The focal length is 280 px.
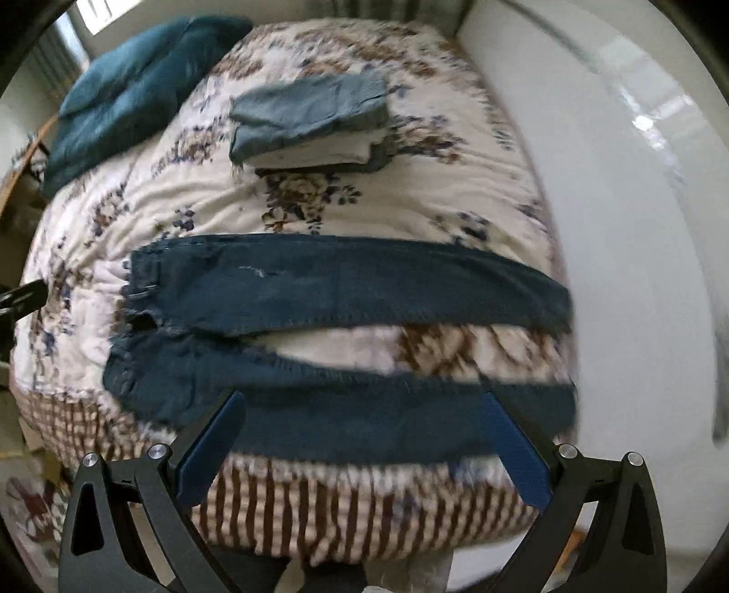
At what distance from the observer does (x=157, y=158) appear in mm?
488

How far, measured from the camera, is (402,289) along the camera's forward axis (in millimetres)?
405

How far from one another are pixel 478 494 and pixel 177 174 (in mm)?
832

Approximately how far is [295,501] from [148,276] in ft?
1.439

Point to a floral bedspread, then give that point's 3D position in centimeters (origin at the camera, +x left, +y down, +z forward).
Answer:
[410, 192], at (-8.4, -20.2, 44.9)

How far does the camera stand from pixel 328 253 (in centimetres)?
41.6

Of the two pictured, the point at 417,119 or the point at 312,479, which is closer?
the point at 312,479

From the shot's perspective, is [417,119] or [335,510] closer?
[335,510]

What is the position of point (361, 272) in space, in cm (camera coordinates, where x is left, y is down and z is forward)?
(-0.2, -5.5, 40.9)

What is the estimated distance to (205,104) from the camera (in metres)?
0.524

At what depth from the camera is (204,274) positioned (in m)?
0.403

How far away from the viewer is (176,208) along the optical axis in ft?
1.468

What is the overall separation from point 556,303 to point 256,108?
0.602m

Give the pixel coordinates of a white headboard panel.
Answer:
(638, 227)

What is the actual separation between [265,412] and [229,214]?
33.5 cm

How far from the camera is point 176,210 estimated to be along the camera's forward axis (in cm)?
44.6

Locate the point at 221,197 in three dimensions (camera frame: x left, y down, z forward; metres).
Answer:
(0.257, -0.208, 0.448)

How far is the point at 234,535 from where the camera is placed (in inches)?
11.90

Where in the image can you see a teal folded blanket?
(136, 86)
